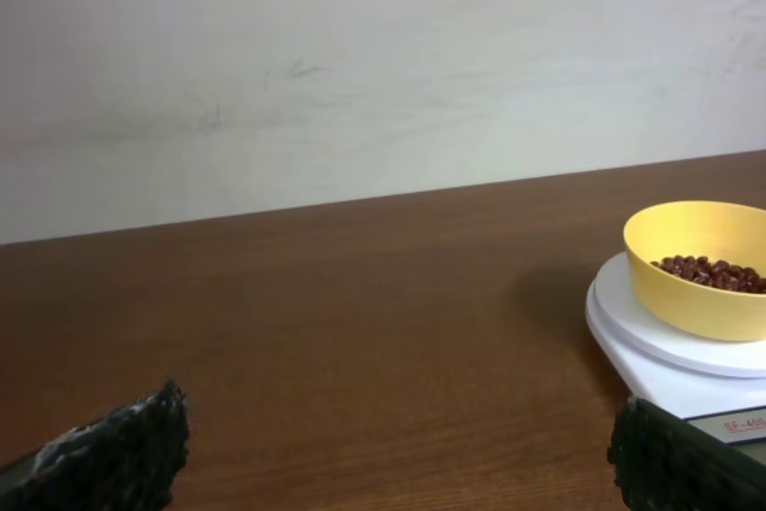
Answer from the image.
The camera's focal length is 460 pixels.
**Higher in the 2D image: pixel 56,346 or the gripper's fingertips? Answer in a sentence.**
Pixel 56,346 is higher in the 2D image.

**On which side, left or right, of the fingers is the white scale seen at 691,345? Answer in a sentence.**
Measured against the claw, the white scale seen at 691,345 lies right.

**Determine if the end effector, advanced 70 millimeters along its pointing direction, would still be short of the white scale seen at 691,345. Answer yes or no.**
Yes

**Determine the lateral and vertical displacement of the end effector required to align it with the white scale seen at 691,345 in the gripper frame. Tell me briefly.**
Move 177 millimeters to the right and 103 millimeters down.

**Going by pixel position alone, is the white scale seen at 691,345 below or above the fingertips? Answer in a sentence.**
The white scale seen at 691,345 appears above the fingertips in the camera image.

